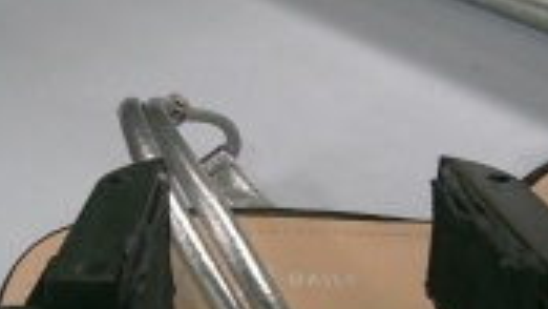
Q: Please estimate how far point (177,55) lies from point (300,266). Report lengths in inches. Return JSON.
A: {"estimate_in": 6.4}
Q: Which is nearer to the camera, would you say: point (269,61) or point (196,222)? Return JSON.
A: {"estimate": "point (196,222)"}
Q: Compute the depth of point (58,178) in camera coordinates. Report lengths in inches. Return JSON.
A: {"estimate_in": 9.9}
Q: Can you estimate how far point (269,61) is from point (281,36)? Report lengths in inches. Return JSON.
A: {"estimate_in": 0.7}
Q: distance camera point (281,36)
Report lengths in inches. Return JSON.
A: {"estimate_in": 11.7}
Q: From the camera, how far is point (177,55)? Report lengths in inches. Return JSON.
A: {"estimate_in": 11.7}
